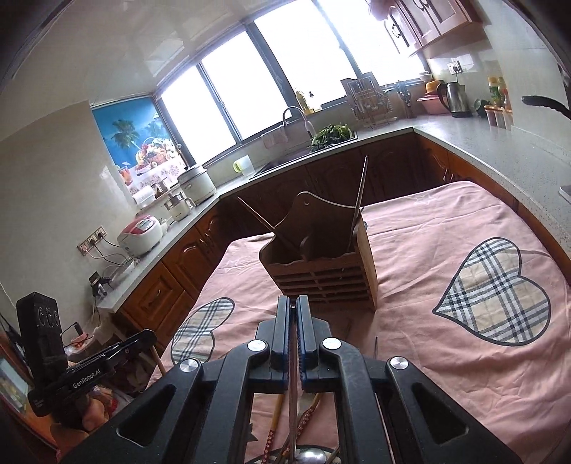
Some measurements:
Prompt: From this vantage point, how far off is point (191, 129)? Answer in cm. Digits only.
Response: 204.7

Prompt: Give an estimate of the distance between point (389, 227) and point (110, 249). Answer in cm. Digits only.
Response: 165.7

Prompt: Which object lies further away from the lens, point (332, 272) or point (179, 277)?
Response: point (179, 277)

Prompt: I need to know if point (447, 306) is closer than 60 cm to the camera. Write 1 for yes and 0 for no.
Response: 1

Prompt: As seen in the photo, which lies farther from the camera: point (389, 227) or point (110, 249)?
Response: point (110, 249)

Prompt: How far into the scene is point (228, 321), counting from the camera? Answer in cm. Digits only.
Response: 42.7

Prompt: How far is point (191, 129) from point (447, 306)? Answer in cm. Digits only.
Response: 263.4

